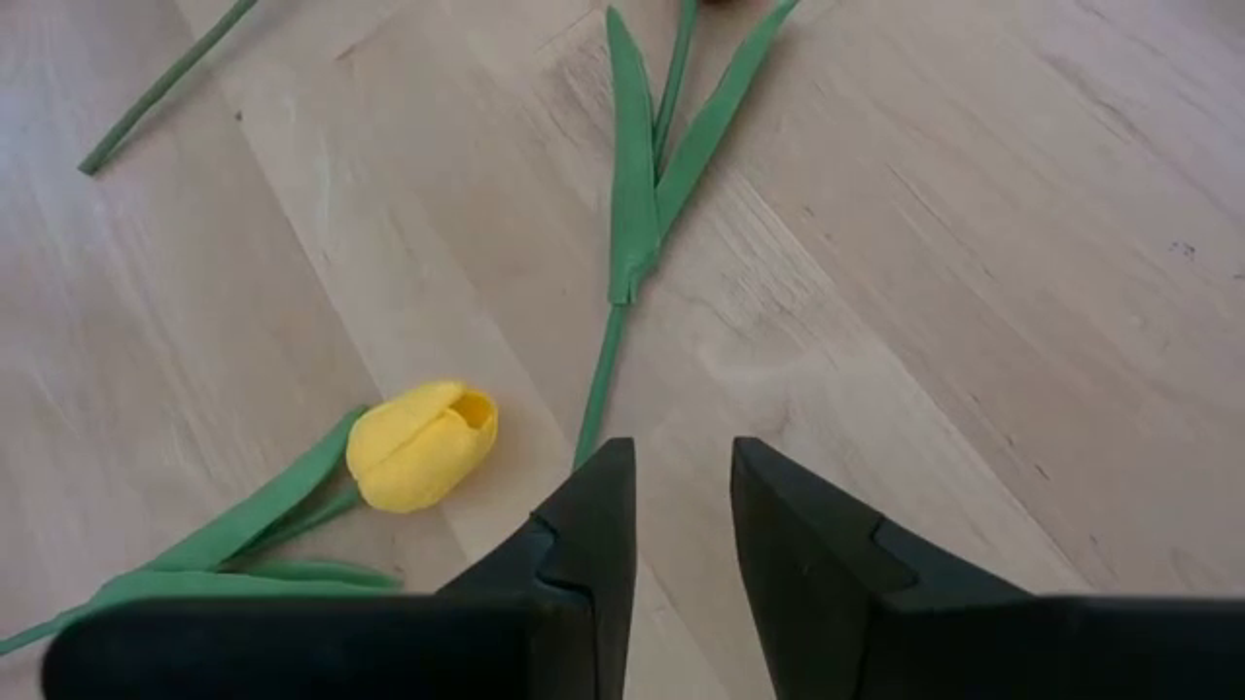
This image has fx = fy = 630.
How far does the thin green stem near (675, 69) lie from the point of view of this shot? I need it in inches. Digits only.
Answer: 8.3
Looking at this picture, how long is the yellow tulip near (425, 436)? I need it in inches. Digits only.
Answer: 1.7
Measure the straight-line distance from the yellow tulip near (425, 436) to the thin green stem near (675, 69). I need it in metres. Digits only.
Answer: 0.144
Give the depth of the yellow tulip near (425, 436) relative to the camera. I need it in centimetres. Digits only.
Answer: 16.9
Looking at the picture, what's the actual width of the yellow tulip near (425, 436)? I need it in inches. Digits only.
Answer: 1.2
